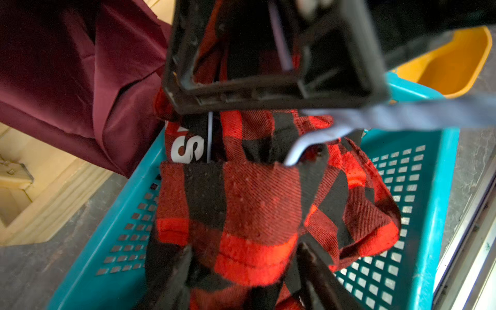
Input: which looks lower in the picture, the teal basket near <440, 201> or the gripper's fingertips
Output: In the picture, the gripper's fingertips appear lower than the teal basket near <440, 201>.
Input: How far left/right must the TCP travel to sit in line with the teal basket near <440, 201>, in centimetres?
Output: My estimate is 16.3 centimetres to the right.
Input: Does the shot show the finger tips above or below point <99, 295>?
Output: The finger tips appear above point <99, 295> in the shot.
